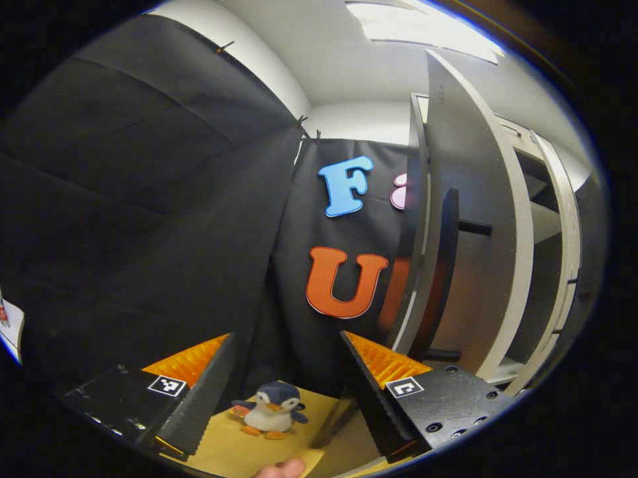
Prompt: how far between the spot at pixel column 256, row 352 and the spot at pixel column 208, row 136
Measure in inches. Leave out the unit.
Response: 37.3

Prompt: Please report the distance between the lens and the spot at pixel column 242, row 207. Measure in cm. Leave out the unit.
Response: 70.4

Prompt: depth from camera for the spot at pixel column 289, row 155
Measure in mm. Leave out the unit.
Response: 985

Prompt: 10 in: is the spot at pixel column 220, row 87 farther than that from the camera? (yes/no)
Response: yes

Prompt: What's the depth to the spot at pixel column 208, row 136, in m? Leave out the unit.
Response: 0.527

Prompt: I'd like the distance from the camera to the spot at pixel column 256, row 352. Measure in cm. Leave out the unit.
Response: 74.6

